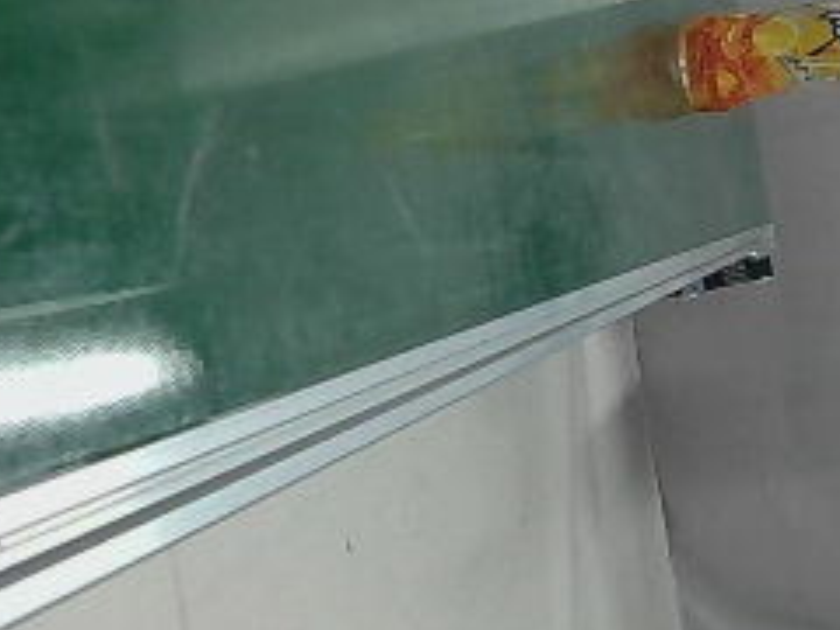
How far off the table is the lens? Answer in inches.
4.9
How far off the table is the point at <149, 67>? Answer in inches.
0.0
